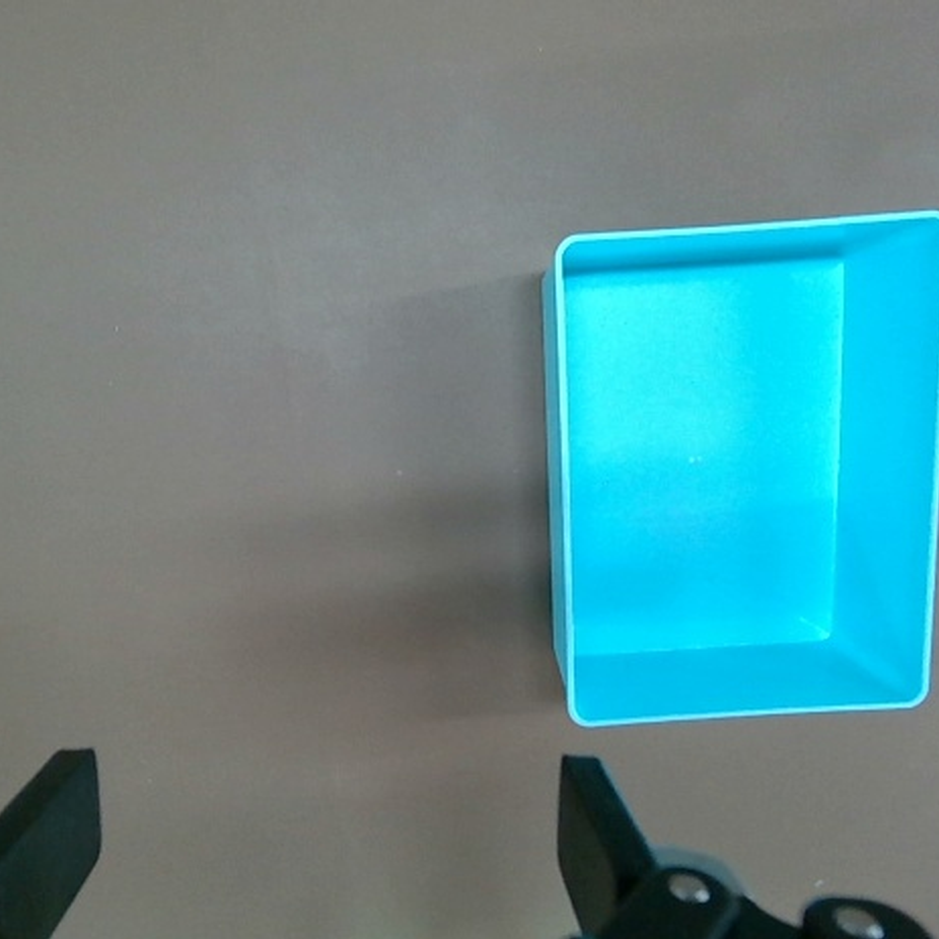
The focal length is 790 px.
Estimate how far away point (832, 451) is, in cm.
57.4
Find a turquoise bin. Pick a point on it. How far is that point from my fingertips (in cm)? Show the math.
Where the fingertips would meet: at (336, 775), depth ≈ 16.4 cm
Turquoise bin: at (745, 376), depth ≈ 56.8 cm
Forward = object depth − fingertip depth = 56.8 − 16.4 = 40.4 cm
Right of the fingertips ≈ 27.0 cm
Down from the fingertips ≈ -14.2 cm
Distance = √(forward² + right² + down²) = √(40.4² + 27.0² + (-14.2)²) = 50.6 cm
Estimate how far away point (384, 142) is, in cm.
55.3
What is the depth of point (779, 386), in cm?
56.8
